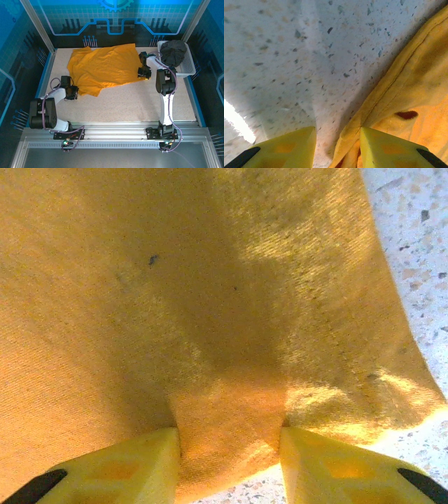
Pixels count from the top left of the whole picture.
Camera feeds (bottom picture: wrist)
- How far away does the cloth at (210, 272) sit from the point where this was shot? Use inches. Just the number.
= 2.8
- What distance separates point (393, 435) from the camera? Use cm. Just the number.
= 9.1
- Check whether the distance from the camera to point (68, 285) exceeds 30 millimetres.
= Yep
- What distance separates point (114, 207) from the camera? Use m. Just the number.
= 0.064
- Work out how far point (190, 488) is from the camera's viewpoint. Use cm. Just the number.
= 9.7
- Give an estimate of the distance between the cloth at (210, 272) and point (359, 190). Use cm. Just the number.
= 4.0
